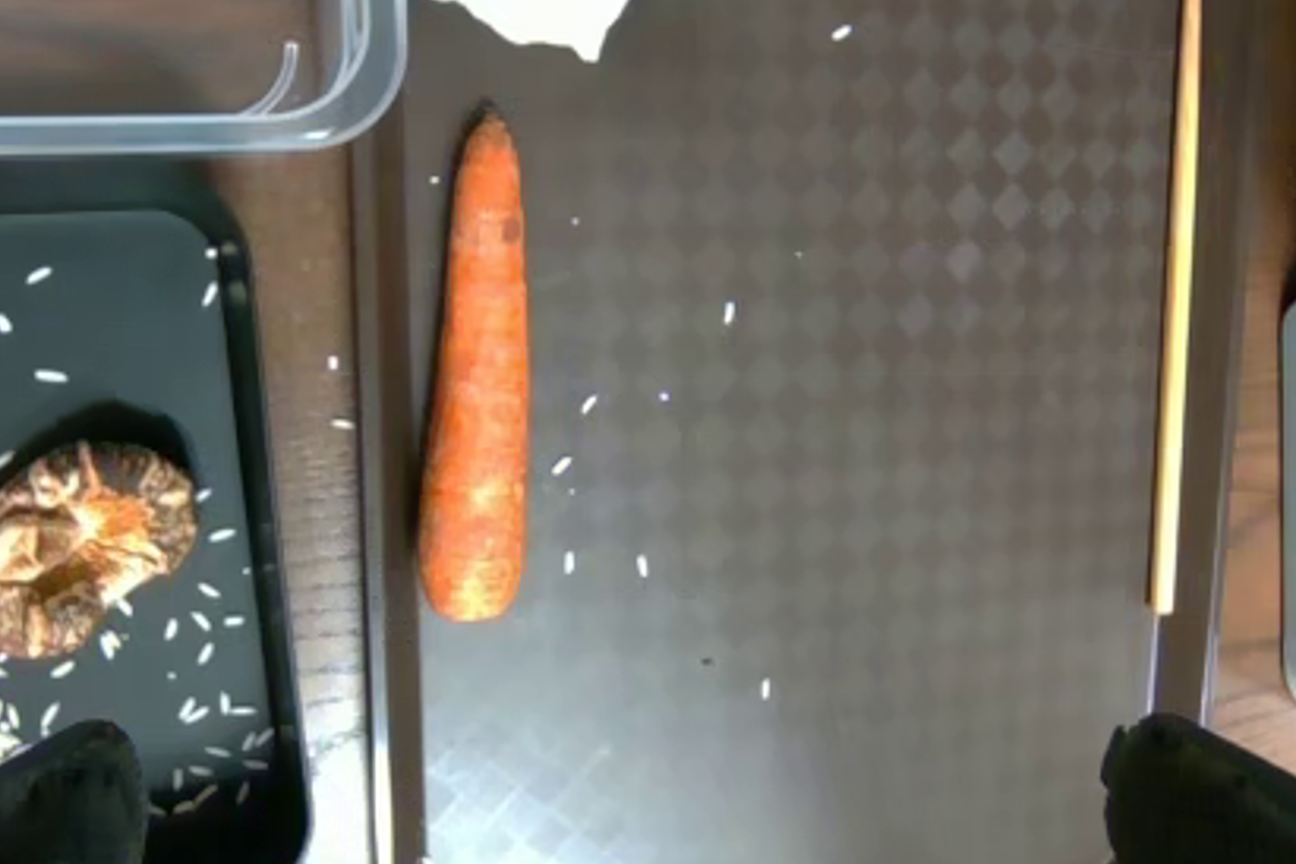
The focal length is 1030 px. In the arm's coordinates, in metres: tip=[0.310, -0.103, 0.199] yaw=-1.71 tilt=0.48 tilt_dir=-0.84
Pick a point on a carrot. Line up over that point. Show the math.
Carrot: at (477, 452)
Where the gripper would land: (400, 462)
Offset right in the picture: about 0.019 m
Offset up in the picture: about 0.005 m
Picture right, in the arm's axes = (cos(yaw), sin(yaw)) = (cos(-1.71), sin(-1.71)) = (-0.139, -0.990)
Picture up, in the arm's axes = (-sin(yaw), cos(yaw)) = (0.990, -0.139)
Move = offset right * picture right + offset up * picture up = 0.019 * (-0.139, -0.990) + 0.005 * (0.990, -0.139) = (0.002, -0.020) m
New position = tip + move = (0.310, -0.103) + (0.002, -0.020) = (0.312, -0.123) m
Distance to move = sqrt(0.002^2 + (-0.020)^2) = 0.02010 m
Lined up before moving (within 0.02 m)? 0.02010 >= 0.02, so no
